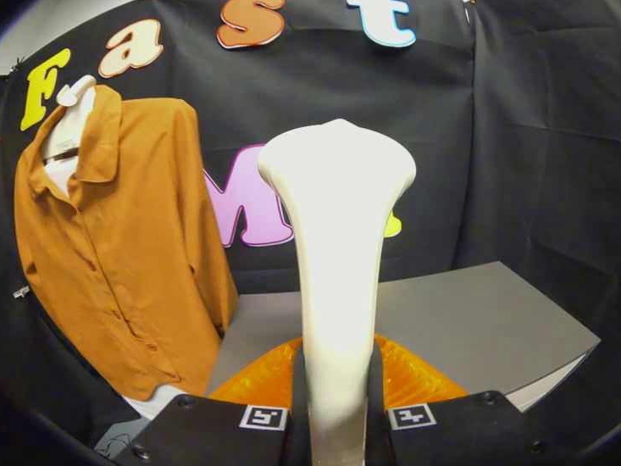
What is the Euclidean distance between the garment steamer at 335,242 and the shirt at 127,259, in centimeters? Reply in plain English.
The real-world distance between the garment steamer at 335,242 and the shirt at 127,259 is approximately 36 centimeters.
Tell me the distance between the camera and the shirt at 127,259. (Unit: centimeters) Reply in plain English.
The shirt at 127,259 has a depth from the camera of 34 centimeters.
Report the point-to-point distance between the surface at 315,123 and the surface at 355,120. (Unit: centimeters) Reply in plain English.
The distance from the surface at 315,123 to the surface at 355,120 is 11 centimeters.
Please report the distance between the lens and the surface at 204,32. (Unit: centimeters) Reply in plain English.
From the viewpoint of this photo, the surface at 204,32 is 56 centimeters away.
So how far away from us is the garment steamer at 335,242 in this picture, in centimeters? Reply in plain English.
The picture puts the garment steamer at 335,242 at a depth of 12 centimeters.
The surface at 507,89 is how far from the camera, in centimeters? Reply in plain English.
The surface at 507,89 sits 58 centimeters from the camera.
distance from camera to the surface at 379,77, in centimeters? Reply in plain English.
The surface at 379,77 lies at roughly 67 centimeters from the camera.
